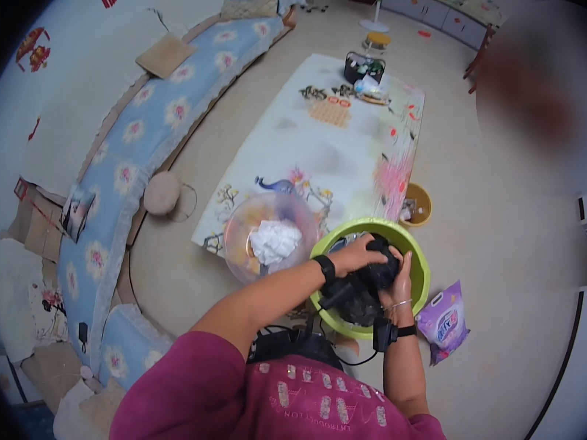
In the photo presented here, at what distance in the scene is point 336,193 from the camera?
3.062 ft

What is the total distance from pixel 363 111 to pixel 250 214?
77.6 cm

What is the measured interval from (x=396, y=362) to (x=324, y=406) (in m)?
0.219

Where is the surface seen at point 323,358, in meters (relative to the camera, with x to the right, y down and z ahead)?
(0.056, 0.279, 0.391)

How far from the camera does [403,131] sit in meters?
1.003

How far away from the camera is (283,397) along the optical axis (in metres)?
0.195

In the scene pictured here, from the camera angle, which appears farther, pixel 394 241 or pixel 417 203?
pixel 417 203

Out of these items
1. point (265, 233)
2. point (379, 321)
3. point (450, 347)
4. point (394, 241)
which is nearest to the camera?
point (379, 321)

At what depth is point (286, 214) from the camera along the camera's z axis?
922mm

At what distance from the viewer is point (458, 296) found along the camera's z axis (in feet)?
3.345

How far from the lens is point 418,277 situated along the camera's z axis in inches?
25.65

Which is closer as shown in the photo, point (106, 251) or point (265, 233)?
point (265, 233)

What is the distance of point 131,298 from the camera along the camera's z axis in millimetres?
1198

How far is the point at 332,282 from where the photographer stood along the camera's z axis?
389 millimetres

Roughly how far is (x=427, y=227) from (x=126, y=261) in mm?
1963

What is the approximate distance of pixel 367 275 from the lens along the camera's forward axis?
46.9cm

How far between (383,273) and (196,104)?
157.5 cm

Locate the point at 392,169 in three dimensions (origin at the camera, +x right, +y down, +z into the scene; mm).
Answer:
(450, -234, 946)

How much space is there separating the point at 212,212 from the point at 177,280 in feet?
2.238

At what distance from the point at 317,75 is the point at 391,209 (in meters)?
0.887

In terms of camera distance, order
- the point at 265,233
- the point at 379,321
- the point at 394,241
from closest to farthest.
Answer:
the point at 379,321 < the point at 394,241 < the point at 265,233

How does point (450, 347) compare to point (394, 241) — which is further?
point (450, 347)

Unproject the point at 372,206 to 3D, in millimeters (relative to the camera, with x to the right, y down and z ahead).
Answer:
(331, -59, 906)
